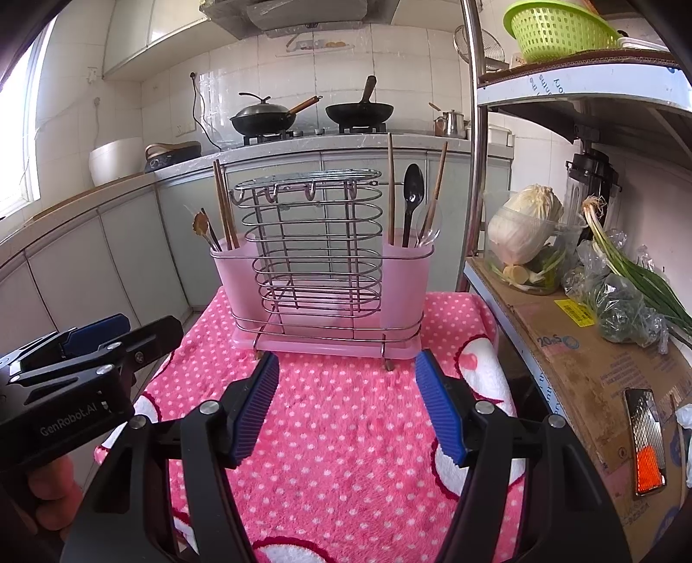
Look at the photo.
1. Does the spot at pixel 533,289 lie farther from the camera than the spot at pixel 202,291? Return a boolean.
False
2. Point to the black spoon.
413,195
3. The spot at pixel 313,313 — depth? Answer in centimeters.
Approx. 39.3cm.
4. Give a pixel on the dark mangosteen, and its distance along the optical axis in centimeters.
No dark mangosteen in view.
